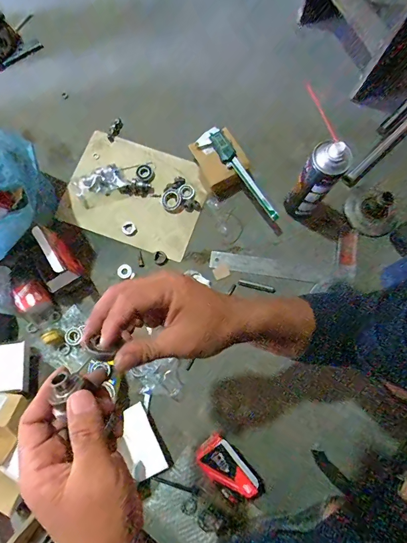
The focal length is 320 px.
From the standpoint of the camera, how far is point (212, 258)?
0.668 meters

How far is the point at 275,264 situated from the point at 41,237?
0.442 metres

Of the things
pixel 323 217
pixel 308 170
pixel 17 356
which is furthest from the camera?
pixel 323 217

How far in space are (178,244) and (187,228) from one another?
3.9 cm

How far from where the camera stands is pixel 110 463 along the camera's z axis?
0.746 feet

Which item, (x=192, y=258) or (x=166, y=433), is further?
(x=192, y=258)

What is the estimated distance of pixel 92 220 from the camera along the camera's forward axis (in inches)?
27.12

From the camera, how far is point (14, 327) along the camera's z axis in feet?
2.052

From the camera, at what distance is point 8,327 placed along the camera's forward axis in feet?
2.027

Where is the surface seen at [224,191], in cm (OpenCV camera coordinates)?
(4.2, -16.4, 65.8)

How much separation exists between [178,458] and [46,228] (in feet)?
1.640

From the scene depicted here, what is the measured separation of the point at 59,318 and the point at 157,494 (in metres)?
0.378

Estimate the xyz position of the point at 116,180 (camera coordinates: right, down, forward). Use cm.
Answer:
(-18.5, -19.3, 67.7)

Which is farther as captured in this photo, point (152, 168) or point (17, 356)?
point (152, 168)

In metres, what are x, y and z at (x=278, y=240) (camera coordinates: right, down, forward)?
(0.154, -0.064, 0.655)

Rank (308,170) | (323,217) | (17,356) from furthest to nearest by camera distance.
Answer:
1. (323,217)
2. (17,356)
3. (308,170)

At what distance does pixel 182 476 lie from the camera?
58.0 cm

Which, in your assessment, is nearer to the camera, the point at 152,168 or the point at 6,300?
the point at 6,300

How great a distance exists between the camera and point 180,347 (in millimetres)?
281

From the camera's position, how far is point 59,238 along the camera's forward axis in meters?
0.638

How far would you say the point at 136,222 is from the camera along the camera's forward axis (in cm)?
68.3

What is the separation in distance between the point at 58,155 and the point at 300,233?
0.838 meters

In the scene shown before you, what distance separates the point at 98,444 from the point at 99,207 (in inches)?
21.86
